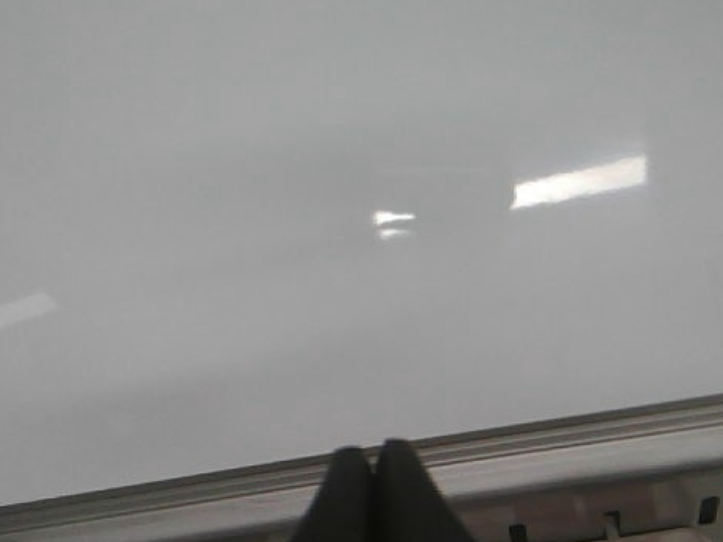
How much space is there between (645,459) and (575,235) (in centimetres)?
6.6

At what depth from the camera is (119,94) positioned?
22.1cm

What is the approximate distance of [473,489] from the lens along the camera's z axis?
21.8cm

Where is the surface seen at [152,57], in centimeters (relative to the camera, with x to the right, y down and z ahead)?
(-5.9, -6.0, 21.9)

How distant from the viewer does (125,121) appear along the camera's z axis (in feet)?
0.73

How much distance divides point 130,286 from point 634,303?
0.14 metres

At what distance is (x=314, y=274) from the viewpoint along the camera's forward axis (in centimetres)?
22.0

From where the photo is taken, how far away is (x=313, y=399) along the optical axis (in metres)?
0.22

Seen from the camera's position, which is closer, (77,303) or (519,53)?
(519,53)

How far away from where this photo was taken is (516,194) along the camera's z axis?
0.21 m

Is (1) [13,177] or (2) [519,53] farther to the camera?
(1) [13,177]

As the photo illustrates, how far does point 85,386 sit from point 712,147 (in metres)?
0.19

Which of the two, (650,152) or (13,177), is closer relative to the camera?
(650,152)

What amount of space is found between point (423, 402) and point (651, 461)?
0.07 metres

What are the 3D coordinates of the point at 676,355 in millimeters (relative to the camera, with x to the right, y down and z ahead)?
(87, 23, 209)

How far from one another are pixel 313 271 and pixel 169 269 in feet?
0.14

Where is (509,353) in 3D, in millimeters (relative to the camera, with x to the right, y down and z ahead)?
(42, 23, 215)

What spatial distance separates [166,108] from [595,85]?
4.66 inches

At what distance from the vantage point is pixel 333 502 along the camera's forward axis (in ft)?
0.31

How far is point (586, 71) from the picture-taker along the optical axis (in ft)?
0.67

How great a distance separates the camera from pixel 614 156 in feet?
0.67
